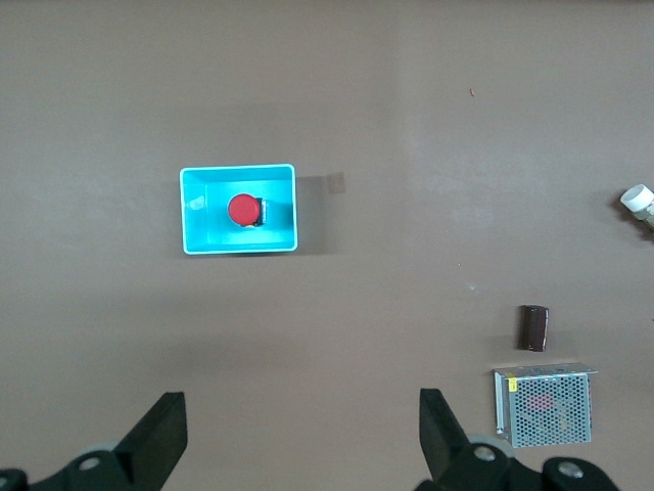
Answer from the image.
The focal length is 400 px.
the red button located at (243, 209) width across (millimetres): 39
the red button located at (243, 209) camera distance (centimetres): 48.4
